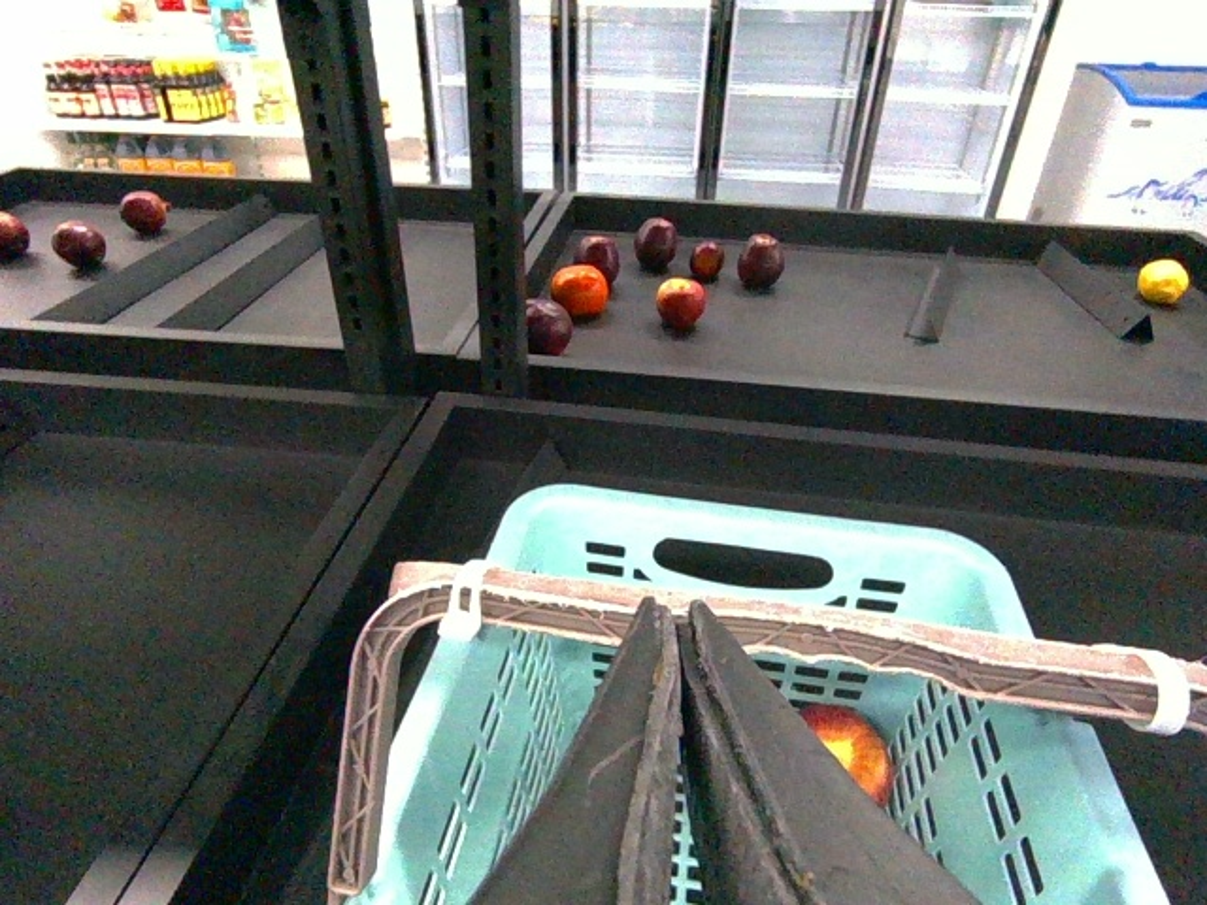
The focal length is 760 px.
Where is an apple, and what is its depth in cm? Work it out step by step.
Pixel: (681, 300)
Opposite edges: (681, 278), (681, 330)
Apparent span = 330 − 278 = 52 px
True span ≈ 8.0 cm
Distance = focal length × true span / apparent span = 760 × 8.0 / 52 = 116.9 cm
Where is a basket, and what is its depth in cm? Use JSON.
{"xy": [1008, 792], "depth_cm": 34.7}
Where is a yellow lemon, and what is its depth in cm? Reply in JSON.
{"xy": [1162, 281], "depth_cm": 123.8}
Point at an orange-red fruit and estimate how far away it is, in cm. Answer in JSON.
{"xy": [853, 740], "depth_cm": 44.8}
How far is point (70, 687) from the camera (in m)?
0.566
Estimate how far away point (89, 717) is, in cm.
54.3
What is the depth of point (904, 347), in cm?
110.1
